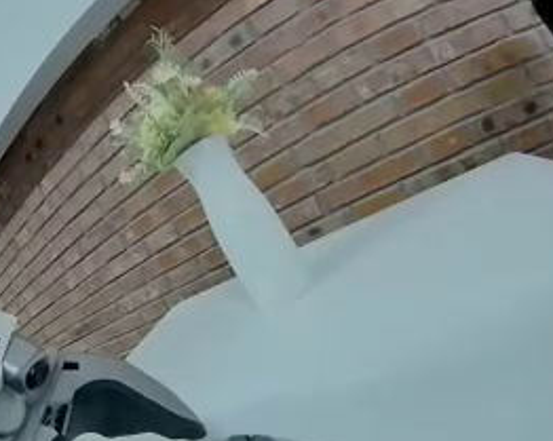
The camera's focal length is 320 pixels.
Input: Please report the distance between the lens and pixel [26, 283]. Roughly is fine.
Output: Looks like 106cm.
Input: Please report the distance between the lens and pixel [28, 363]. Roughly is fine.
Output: Looks like 13cm.
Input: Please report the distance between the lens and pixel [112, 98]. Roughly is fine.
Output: Looks like 78cm.
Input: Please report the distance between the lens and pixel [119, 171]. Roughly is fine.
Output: Looks like 83cm.
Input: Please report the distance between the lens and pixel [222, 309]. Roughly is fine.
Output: Looks like 54cm.
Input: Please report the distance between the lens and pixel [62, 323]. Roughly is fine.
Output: Looks like 108cm.
